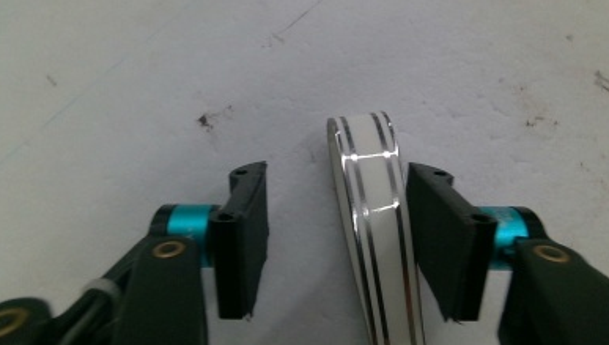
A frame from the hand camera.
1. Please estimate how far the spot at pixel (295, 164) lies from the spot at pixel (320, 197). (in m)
0.014 meters
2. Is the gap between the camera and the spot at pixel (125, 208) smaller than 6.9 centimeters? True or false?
false
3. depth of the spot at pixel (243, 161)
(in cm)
11.6 centimeters
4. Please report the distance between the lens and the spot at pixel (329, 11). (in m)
0.132 meters
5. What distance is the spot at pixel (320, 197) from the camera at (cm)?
11.3 centimeters
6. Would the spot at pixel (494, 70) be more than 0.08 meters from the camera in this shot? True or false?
true
